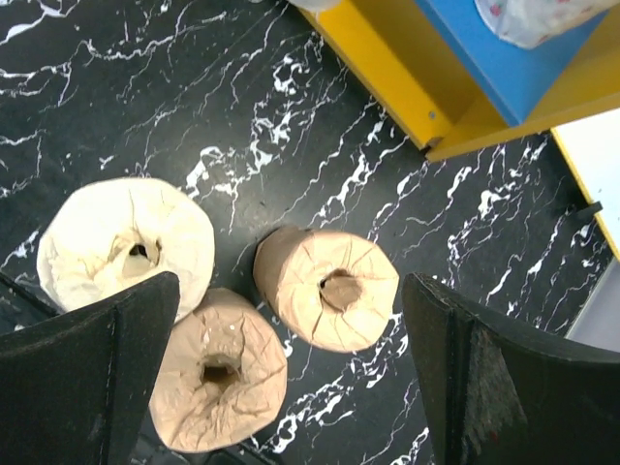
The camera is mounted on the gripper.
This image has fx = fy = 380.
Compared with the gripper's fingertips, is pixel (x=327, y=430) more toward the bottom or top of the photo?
Bottom.
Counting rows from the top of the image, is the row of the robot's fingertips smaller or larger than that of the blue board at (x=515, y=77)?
Larger.
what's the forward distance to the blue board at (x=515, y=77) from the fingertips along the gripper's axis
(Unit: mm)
234 millimetres.
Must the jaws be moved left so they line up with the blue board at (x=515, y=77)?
No.
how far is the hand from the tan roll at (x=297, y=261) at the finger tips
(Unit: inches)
5.9 inches.
